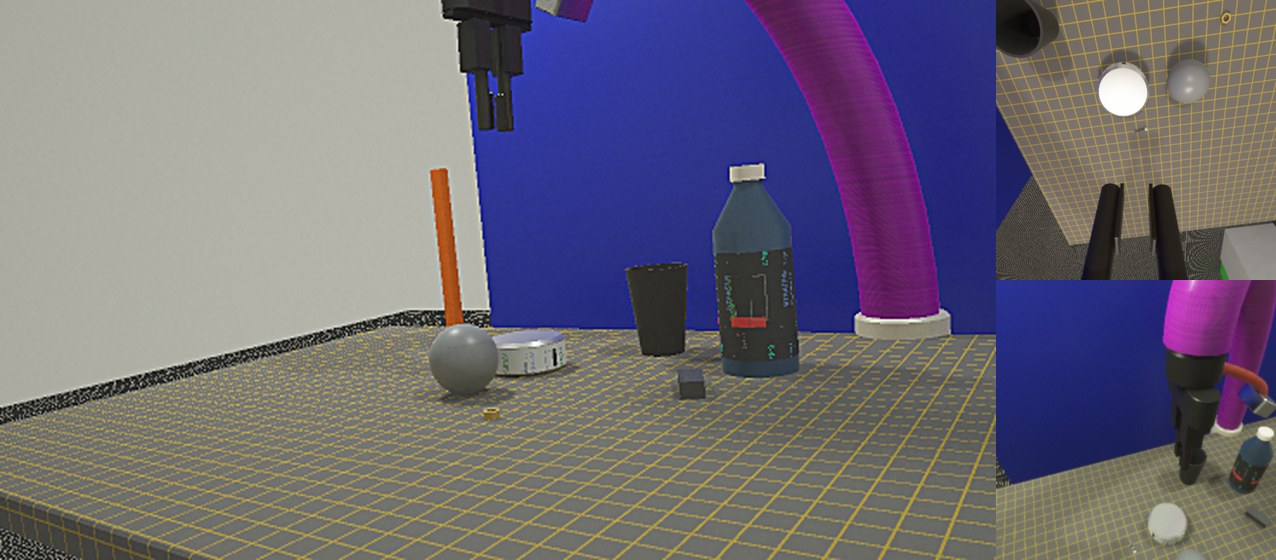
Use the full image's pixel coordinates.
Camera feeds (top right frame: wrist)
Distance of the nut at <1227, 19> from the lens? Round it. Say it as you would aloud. Twelve inches.
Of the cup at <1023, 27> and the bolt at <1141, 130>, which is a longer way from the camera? The bolt.
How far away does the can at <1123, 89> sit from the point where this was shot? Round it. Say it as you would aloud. Twelve inches.
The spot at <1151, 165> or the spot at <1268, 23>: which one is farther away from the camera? The spot at <1151, 165>.
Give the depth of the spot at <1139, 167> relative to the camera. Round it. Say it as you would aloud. Seventeen inches.
